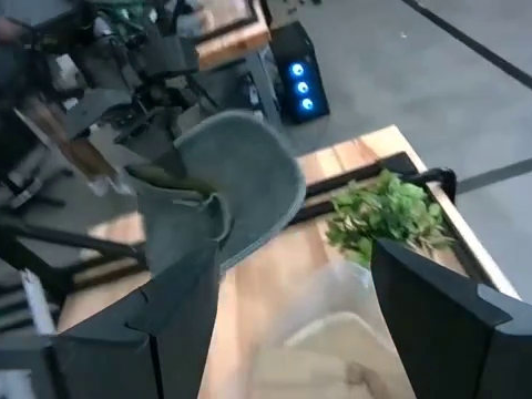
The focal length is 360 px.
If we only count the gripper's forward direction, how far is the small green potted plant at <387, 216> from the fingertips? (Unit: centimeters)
33.6
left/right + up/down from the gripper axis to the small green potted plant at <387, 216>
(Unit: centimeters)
right: 14.4 / down: 13.1
